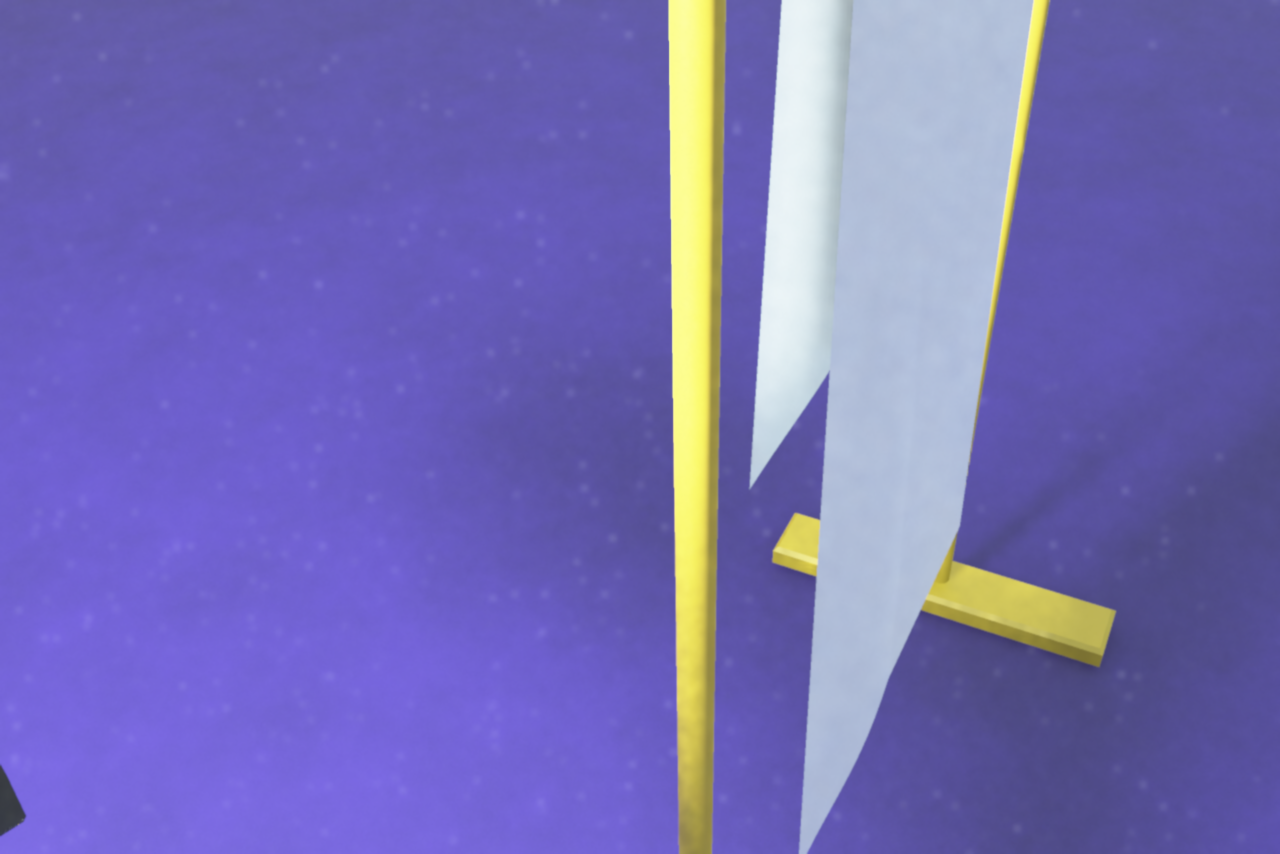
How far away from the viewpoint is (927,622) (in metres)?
0.648

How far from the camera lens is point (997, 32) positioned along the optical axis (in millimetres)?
378

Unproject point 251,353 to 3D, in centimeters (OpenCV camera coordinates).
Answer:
(-23.6, -4.5, 82.7)

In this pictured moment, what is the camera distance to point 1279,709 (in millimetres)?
604

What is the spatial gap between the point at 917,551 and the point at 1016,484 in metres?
0.262

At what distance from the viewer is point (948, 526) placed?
20.79 inches

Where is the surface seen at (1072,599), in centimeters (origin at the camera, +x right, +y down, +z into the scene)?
(20.3, 8.1, 64.1)

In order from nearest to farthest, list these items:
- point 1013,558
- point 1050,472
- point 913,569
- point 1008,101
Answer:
point 1008,101, point 913,569, point 1013,558, point 1050,472

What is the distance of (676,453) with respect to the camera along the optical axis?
260 mm

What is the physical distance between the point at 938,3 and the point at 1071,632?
39.1cm

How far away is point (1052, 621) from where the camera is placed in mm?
631

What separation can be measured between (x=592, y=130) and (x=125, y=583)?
51.6 cm

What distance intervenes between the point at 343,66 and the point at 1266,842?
897mm

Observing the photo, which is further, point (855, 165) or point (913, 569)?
point (913, 569)

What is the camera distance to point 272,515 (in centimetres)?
71.6

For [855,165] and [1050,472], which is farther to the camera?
[1050,472]

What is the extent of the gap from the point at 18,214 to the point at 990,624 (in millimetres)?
725

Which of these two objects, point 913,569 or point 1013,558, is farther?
point 1013,558

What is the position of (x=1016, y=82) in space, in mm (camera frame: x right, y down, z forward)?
(117, -107, 423)

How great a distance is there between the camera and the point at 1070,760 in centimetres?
58.6

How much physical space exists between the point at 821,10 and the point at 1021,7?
143 mm

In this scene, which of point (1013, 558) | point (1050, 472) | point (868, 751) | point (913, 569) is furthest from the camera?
point (1050, 472)

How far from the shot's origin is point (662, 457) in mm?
744
